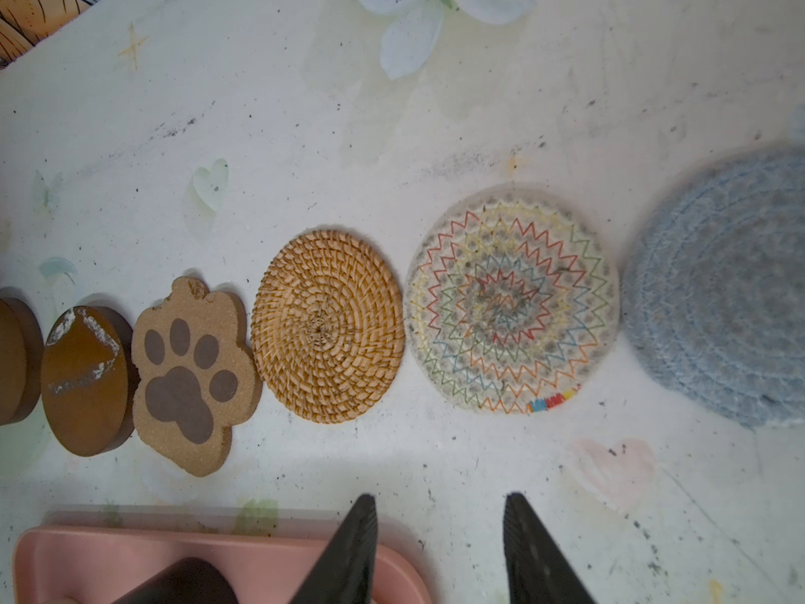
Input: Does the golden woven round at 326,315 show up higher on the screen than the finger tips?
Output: yes
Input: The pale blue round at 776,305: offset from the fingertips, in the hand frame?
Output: 136 mm to the right / 32 mm up / 59 mm forward
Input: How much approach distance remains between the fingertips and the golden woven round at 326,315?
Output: roughly 118 mm
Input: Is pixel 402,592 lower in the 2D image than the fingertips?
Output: yes
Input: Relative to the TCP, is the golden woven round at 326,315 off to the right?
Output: no
